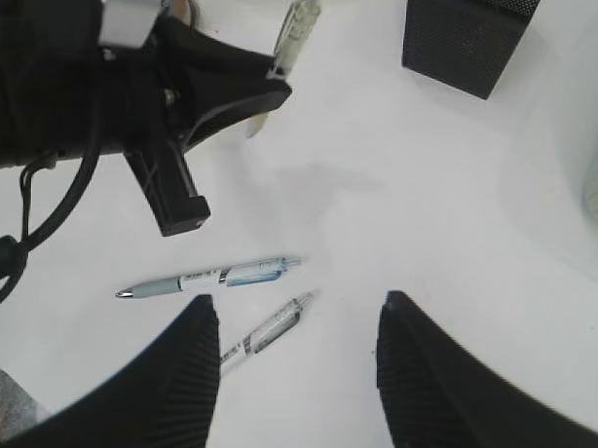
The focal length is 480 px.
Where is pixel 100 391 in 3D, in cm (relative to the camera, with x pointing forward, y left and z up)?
(7.8, 3.2, -2.7)

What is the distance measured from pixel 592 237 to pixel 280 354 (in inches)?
9.41

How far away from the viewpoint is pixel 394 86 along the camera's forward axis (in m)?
0.379

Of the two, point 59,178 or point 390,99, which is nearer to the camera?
point 390,99

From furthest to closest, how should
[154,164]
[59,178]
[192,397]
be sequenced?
[59,178], [154,164], [192,397]

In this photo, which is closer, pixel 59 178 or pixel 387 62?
pixel 387 62

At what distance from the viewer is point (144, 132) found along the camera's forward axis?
0.725ft

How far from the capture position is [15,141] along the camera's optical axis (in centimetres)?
19.8

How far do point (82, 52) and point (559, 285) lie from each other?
326 millimetres

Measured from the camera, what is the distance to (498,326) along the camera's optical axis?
13.43 inches

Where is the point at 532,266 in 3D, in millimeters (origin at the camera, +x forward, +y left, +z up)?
(343, -166, -30)

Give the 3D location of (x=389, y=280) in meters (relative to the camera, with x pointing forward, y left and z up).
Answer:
(0.359, -0.067, -0.042)

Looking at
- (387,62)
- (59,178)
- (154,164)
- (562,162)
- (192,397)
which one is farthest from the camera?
(59,178)

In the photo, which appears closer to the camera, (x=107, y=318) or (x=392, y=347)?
(x=392, y=347)

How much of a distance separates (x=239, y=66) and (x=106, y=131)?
0.075 metres

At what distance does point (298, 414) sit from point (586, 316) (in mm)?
213

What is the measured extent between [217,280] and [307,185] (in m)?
0.102

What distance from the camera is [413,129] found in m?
0.371

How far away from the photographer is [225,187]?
15.39 inches

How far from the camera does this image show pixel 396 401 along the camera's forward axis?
10.3 cm

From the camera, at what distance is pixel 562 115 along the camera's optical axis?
35.4 cm

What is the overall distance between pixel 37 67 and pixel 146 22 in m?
0.047

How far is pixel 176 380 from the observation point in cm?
8.4
